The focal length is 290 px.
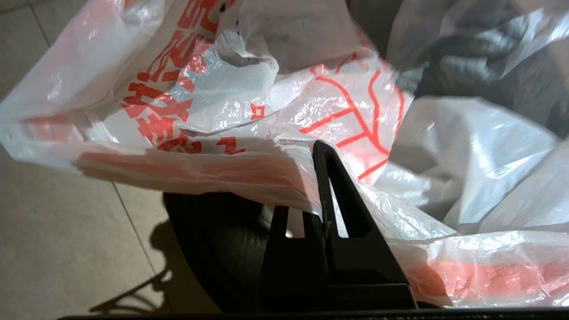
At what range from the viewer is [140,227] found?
397mm

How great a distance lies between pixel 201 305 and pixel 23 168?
0.988 feet

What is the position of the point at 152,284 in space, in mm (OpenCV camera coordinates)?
(-181, 164, 393)

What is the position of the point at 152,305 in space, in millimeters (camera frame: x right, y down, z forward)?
(-180, 191, 391)

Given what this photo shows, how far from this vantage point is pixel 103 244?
38.8 cm

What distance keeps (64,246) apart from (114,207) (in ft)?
0.258

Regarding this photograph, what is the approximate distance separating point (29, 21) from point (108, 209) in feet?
0.970

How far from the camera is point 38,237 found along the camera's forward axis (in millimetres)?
378

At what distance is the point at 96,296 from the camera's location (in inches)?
15.04

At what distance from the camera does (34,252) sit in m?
0.376

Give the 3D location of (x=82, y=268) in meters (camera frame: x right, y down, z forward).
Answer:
(-0.270, 0.138, 0.382)

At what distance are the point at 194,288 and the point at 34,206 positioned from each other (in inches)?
9.39

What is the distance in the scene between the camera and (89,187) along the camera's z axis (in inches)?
15.44

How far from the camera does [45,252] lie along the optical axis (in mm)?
378

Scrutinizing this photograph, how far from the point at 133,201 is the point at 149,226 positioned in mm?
41

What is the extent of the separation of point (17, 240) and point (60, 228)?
0.052m

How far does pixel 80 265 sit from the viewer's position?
15.05 inches

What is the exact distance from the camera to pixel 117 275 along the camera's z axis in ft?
1.271
